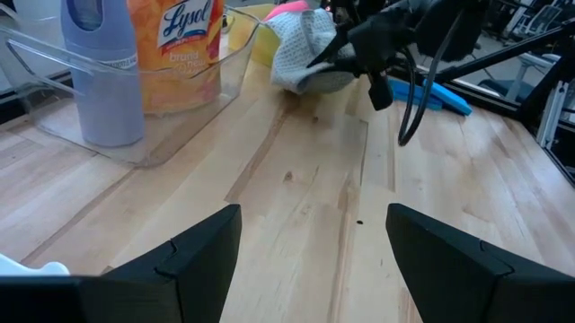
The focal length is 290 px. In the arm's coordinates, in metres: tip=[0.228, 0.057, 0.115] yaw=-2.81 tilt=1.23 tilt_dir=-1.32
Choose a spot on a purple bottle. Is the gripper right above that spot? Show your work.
Purple bottle: pixel (99, 32)
Going straight down, the gripper lands: below the image
Gap right in the image ~ -0.160 m
Gap up in the image ~ 0.166 m
Image right, in the arm's axes = (cos(yaw), sin(yaw)) = (cos(-2.81), sin(-2.81)) = (-0.946, -0.326)
Image up, in the arm's axes = (-sin(yaw), cos(yaw)) = (0.326, -0.946)
Move = gap right * image right + gap up * image up = -0.160 * (-0.946, -0.326) + 0.166 * (0.326, -0.946) = (0.205, -0.105) m
New position = tip + move = (0.228, 0.057) + (0.205, -0.105) = (0.433, -0.048) m
Length of the move = sqrt(0.205**2 + (-0.105)**2) = 0.230 m
Lined up (within 0.02 m)? 0.230 >= 0.02, so no
